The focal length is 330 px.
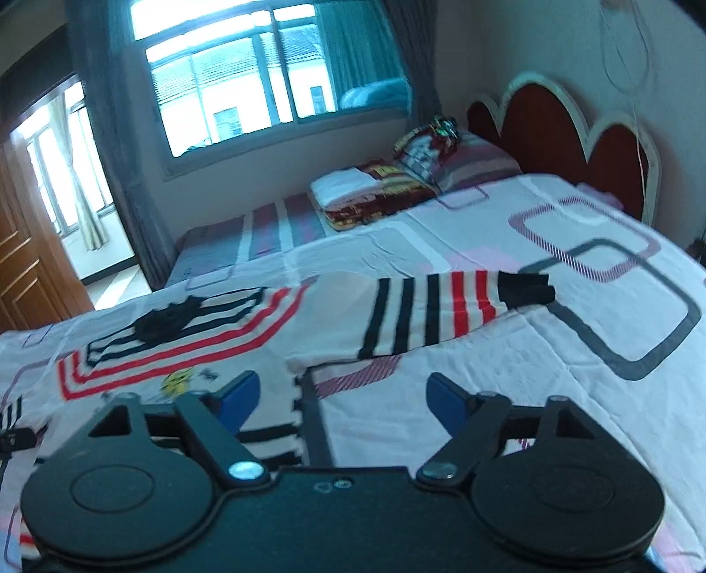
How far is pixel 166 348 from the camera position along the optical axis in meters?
0.447

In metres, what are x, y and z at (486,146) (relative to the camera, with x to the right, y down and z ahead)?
(0.711, -0.794, 1.437)

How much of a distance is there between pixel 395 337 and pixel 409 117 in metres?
1.993

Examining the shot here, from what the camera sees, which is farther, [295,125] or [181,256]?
[295,125]

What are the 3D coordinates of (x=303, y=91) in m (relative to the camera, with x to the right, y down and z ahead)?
(-0.378, -1.850, 2.441)

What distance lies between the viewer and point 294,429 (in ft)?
0.986

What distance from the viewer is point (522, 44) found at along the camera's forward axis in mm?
1182

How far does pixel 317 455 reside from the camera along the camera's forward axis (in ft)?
0.906

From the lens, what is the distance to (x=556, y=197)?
1.925ft

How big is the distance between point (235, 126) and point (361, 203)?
3.728ft

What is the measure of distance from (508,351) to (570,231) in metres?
0.327

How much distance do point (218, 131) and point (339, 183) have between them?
0.994 metres

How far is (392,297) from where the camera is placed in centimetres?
44.4

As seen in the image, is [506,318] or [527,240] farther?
[527,240]

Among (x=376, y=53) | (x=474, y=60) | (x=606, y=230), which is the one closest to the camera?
(x=606, y=230)

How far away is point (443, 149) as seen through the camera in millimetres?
1465

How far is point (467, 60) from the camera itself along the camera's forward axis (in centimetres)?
167.1

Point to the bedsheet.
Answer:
(508, 387)
